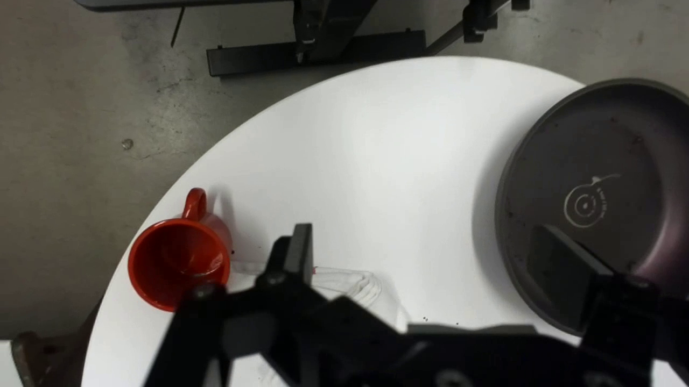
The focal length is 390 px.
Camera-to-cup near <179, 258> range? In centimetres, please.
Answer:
About 42.7 cm.
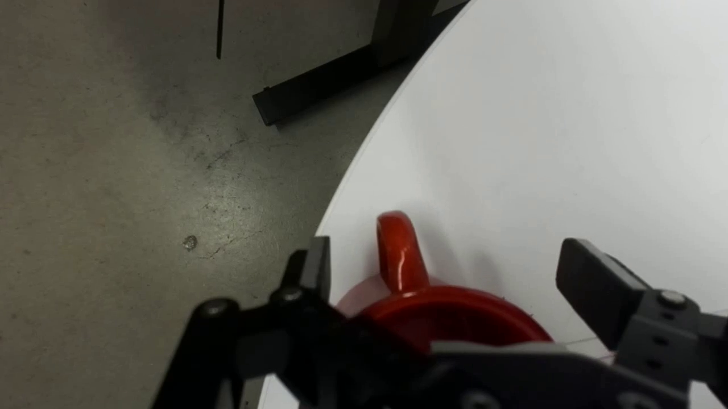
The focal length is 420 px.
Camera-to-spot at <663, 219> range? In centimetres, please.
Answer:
About 21.8 cm.
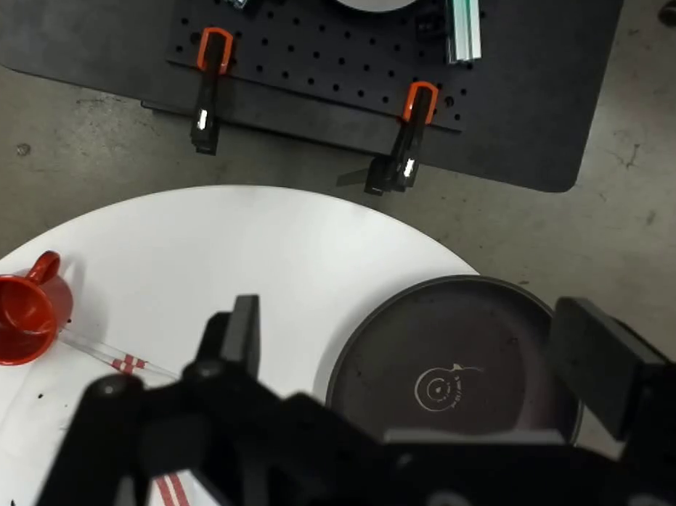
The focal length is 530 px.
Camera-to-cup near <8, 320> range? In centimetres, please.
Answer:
About 52.5 cm.
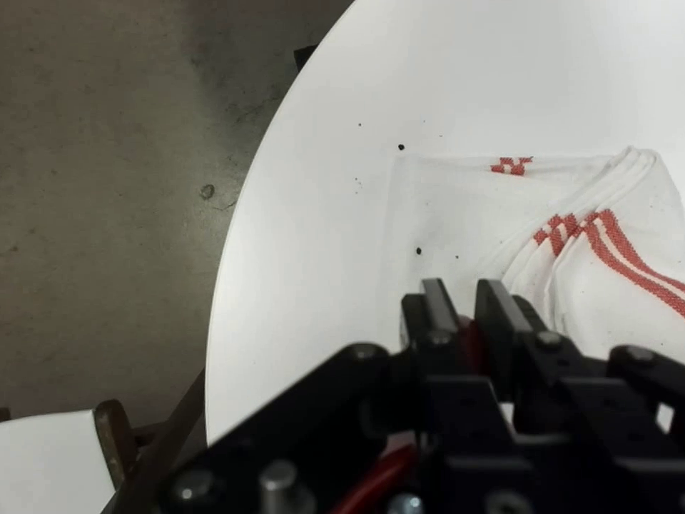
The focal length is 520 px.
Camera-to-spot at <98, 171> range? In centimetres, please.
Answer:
About 117.3 cm.
